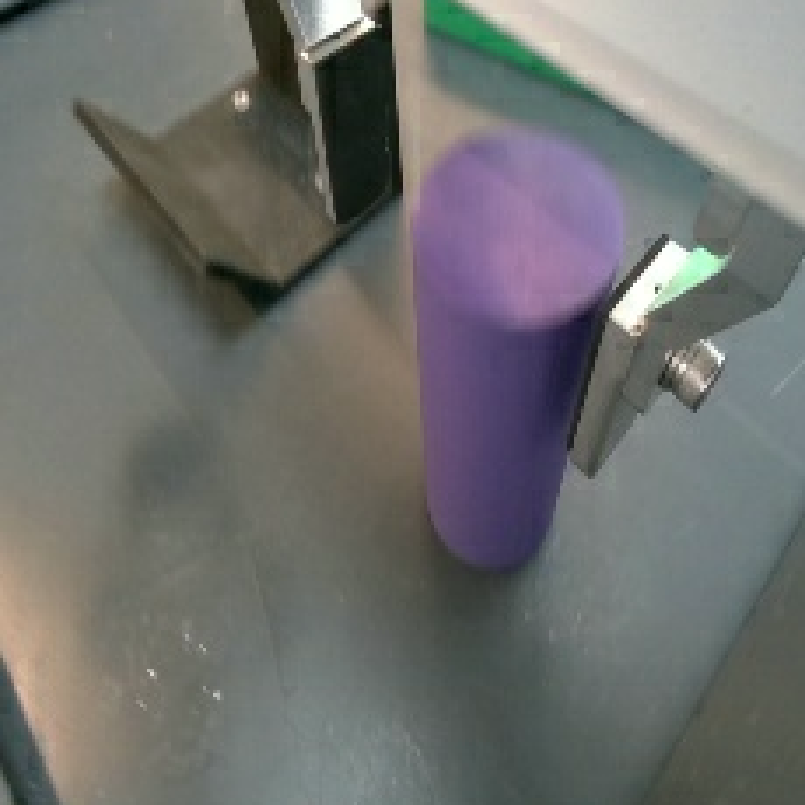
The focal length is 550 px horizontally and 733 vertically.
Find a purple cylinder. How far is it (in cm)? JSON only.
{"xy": [519, 232], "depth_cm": 12.3}
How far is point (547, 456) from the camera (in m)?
0.152
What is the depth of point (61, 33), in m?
0.359
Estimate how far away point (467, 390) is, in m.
0.131
